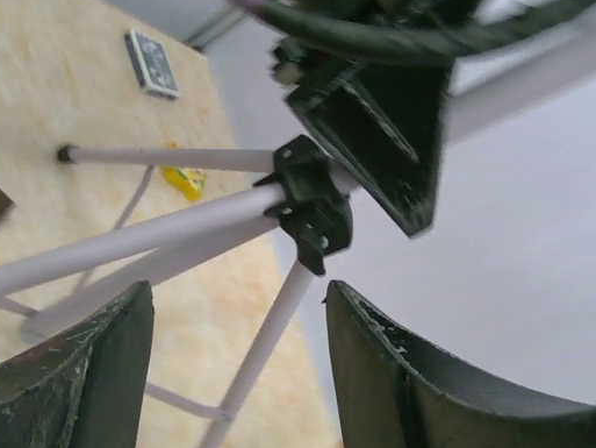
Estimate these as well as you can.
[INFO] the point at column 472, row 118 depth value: 21.6 cm
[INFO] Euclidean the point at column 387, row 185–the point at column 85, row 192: 36.1 cm
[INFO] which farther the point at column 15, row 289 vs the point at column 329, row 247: the point at column 329, row 247
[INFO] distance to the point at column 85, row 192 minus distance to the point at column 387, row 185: 26.0 cm
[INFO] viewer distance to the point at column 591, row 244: 63.8 cm
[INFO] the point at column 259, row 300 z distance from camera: 68.4 cm
